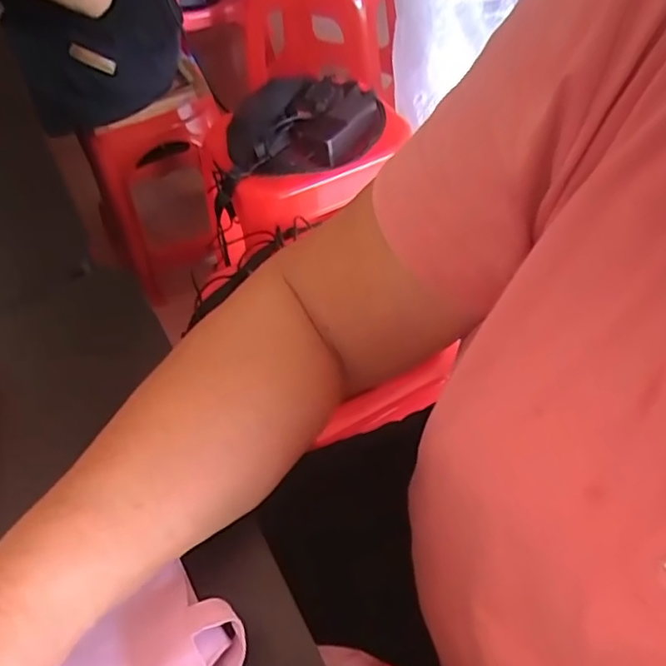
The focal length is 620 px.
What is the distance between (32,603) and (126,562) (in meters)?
0.04

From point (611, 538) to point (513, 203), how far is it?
0.440 ft

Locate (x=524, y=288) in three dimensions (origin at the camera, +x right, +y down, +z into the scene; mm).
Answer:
(78, -18, 250)

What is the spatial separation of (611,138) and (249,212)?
0.77 metres

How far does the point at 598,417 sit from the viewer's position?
9.26 inches

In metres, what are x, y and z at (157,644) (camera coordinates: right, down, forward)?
(-0.077, 0.138, 0.273)

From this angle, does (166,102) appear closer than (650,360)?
No

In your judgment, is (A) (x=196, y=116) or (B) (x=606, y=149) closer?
(B) (x=606, y=149)

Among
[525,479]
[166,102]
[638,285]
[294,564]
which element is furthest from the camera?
[166,102]

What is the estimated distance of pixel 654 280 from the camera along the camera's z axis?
0.21 m

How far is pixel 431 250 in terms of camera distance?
0.925ft

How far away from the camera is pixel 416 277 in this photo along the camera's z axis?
11.72 inches

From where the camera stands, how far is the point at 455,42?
112.6cm

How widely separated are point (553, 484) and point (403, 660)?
33.6cm

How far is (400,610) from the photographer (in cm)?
52.3

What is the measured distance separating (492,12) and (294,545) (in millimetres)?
1019

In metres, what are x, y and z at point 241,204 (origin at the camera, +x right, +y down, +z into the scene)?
(-0.139, -0.195, 0.936)

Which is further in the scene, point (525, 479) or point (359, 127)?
point (359, 127)

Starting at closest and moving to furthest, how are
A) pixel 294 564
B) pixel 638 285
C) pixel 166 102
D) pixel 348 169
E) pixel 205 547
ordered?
pixel 638 285
pixel 205 547
pixel 294 564
pixel 348 169
pixel 166 102

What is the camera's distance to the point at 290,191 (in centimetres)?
95.5

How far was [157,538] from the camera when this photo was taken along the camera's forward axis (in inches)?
10.17

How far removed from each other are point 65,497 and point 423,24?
1.11 m

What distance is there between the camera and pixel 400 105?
3.735 feet
